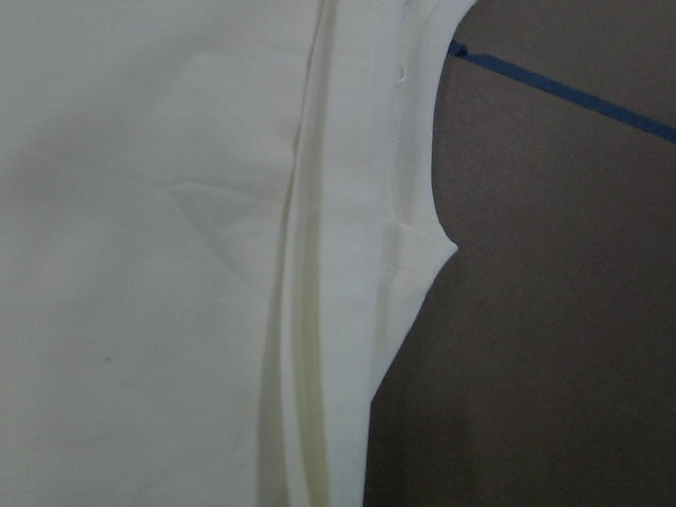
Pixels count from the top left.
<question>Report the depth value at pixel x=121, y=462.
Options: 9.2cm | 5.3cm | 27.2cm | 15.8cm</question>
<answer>15.8cm</answer>
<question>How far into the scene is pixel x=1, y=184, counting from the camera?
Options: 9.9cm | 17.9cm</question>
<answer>17.9cm</answer>
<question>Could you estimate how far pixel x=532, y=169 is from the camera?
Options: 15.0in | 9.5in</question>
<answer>9.5in</answer>
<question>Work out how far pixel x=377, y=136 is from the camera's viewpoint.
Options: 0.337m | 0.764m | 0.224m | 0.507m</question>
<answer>0.224m</answer>
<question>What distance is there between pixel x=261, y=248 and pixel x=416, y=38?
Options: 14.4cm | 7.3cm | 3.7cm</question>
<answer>14.4cm</answer>
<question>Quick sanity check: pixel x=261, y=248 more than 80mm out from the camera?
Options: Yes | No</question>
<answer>Yes</answer>
